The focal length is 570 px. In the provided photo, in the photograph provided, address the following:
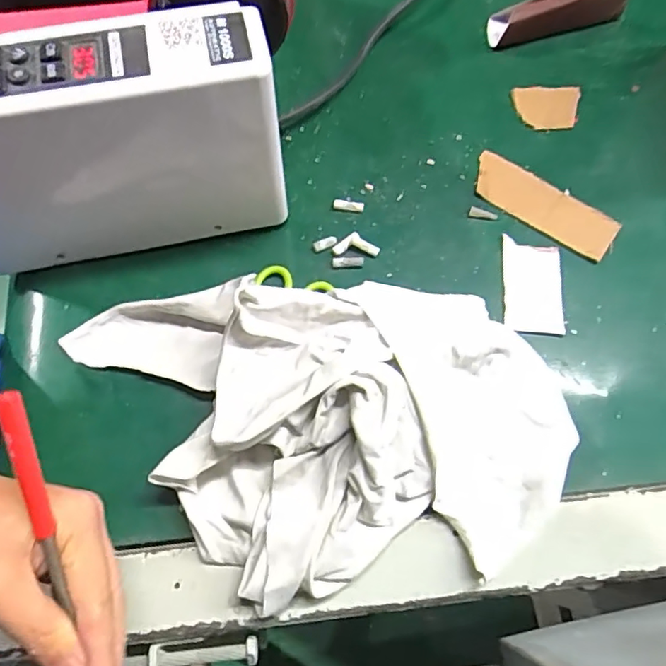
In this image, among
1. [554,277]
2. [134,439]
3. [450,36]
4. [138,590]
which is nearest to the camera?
[138,590]

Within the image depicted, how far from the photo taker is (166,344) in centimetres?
38.9

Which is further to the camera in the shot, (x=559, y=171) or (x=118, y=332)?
(x=559, y=171)

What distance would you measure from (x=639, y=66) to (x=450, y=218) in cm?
23.3

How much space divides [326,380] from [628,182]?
299 millimetres

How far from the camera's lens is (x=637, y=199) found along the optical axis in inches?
17.06

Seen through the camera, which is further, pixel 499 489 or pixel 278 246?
pixel 278 246

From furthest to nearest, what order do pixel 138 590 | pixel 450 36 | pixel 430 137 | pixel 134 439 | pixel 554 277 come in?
pixel 450 36 → pixel 430 137 → pixel 554 277 → pixel 134 439 → pixel 138 590

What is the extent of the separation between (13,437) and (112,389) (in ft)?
0.514

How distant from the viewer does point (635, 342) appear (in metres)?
0.393

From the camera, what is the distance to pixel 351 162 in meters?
0.444

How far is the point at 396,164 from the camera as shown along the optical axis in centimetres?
44.2

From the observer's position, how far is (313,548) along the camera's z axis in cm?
30.4

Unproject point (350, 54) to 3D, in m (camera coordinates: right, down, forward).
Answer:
(0.015, -0.236, 0.476)

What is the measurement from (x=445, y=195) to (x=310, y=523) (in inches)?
10.41

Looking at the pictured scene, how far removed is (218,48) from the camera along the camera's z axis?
0.290 m

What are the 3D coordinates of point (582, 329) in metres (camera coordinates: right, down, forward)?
(0.174, -0.003, 0.395)

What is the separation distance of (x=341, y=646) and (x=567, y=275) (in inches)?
12.81

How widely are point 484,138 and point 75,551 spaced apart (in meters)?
0.400

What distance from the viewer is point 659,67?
48.4 cm

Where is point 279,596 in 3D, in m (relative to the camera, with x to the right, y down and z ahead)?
(-0.029, 0.141, 0.305)

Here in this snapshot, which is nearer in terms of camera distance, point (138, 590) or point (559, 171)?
point (138, 590)

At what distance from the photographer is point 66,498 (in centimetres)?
24.4
